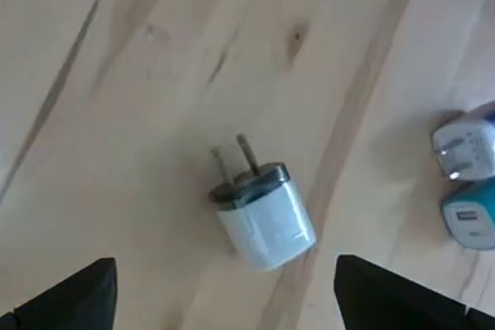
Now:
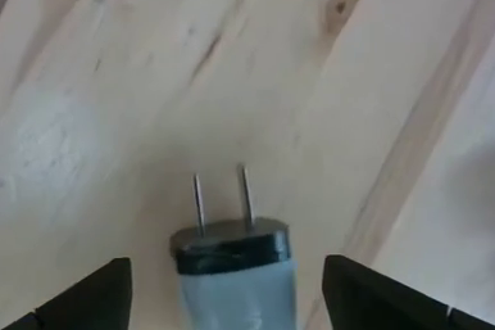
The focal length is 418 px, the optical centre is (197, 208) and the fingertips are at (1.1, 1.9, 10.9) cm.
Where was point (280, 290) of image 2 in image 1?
[289, 199]
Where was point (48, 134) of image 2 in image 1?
[116, 125]
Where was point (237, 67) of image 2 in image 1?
[237, 76]
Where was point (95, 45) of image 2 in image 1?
[146, 62]
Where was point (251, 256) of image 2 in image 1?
[271, 183]
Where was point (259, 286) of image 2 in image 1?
[276, 201]
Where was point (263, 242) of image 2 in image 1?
[271, 174]
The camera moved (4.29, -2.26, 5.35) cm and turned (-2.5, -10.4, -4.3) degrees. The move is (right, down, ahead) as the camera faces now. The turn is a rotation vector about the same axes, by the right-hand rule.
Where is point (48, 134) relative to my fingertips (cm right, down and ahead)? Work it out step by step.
In image 1: (116, 125)
Lens distortion: small
Corrected for the turn = (116, 125) rotated by (2.5, 10.4, 4.3) degrees = (199, 104)
Disparity in x = 199 − 48 = 151 px
Pixels from centre = 199 − 197 = 2 px
Depth = (focal length × move right − pixels from centre × move ahead) / disparity = (418 × 4.29 − 2 × 5.35) / 151 = (1793.22 − 10.7) / 151 = 1782.52 / 151 = 11.8 cm
Right of the camera = (x − centre x) × depth / focal length = (48 − 197) × 11.8 / 418 = -4.2 cm
Down from the camera = (y − centre y) × depth / focal length = (134 − 208) × 11.8 / 418 = -2.1 cm
Offset = (right, down, depth) − fingertips = (-4.2, -2.1, 11.8) − (1.1, 1.9, 10.9) = (-5.3, -4.0, 0.9) cm
Between the fingers? no
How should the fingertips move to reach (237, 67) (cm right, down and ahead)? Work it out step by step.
In image 1: (237, 76)
Lens distortion: small
Corrected for the turn = (237, 76) rotated by (2.5, 10.4, 4.3) degrees = (328, 57)
Disparity in x = 328 − 237 = 91 px
Pixels from centre = 328 − 197 = 131 px
Depth = (focal length × move right − pixels from centre × move ahead) / disparity = (418 × 4.29 − 131 × 5.35) / 91 = (1793.22 − 700.85) / 91 = 1092.37 / 91 = 12.0 cm
Right of the camera = (x − centre x) × depth / focal length = (237 − 197) × 12.0 / 418 = 1.1 cm
Down from the camera = (y − centre y) × depth / focal length = (67 − 208) × 12.0 / 418 = -4.0 cm
Offset = (right, down, depth) − fingertips = (1.1, -4.0, 12.0) − (1.1, 1.9, 10.9) = (0.0, -5.9, 1.1) cm
Between the fingers? no
